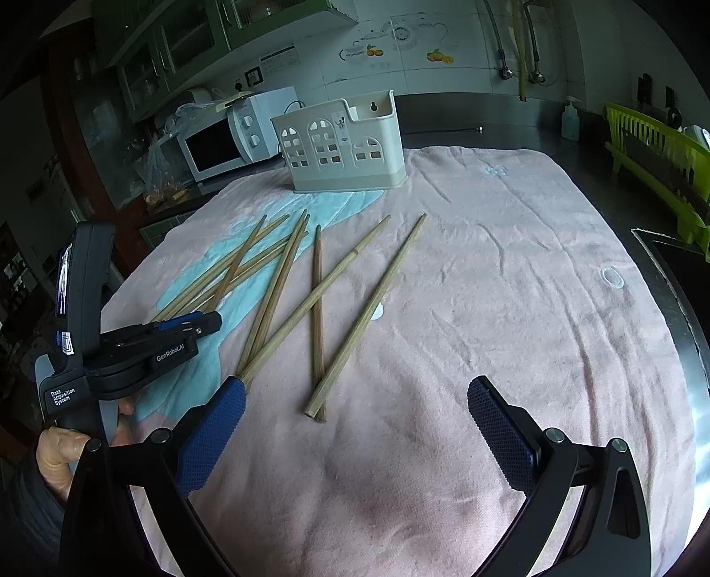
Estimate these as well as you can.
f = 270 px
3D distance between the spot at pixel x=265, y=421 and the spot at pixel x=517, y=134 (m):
0.948
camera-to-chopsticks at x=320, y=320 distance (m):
0.208
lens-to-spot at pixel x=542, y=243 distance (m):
0.217
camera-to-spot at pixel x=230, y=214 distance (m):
0.452
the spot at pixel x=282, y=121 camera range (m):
0.345
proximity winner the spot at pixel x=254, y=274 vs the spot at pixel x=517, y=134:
spot at pixel x=254, y=274
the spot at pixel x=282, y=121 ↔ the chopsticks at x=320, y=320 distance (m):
0.335
